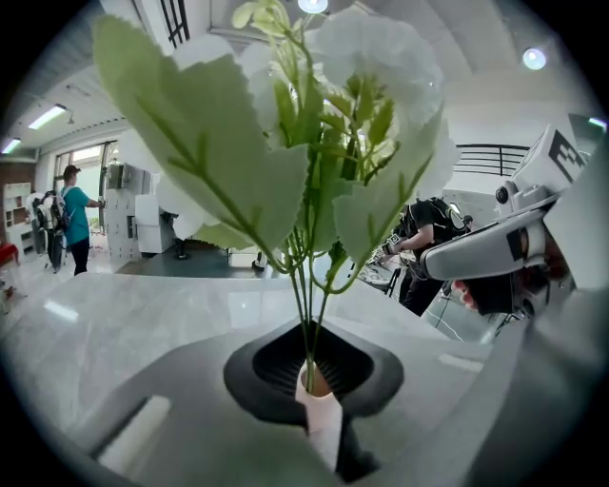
Compute the depth of the spot at pixel 240,335 in camera coordinates. Answer in a sentence. Answer: The spot at pixel 240,335 sits about 239 mm away.
Now find how far the spot at pixel 349,173 is from the spot at pixel 287,293. Answer in a sentence. Answer: My estimate is 403 mm.
Let me know whether the spot at pixel 244,257 is farther from the camera than 2000 mm. True or false? Answer: True.
Where along the depth axis is the spot at pixel 287,293, counting from the camera? Tell me briefly. Answer: Around 429 mm.
